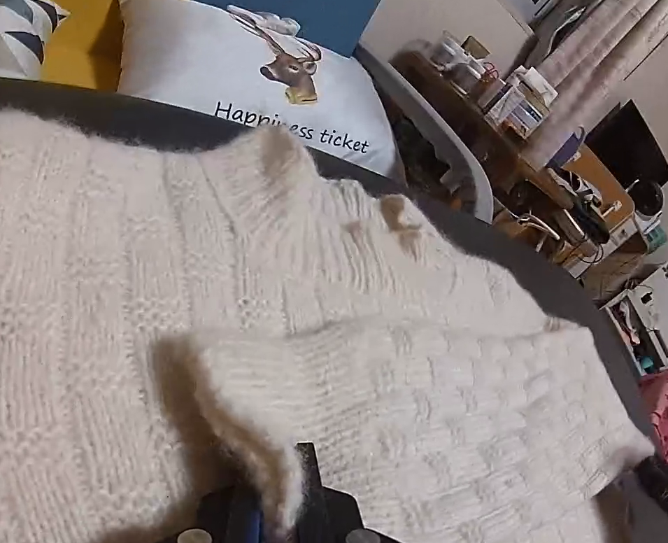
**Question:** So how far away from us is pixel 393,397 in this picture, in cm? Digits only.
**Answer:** 16.5

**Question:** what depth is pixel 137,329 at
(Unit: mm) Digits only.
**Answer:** 119

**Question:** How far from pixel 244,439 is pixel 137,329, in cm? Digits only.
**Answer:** 4.8

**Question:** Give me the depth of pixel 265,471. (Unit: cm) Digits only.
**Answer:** 9.5

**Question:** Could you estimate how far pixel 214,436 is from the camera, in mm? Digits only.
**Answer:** 109

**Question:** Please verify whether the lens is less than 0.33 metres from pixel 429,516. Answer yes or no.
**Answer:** yes

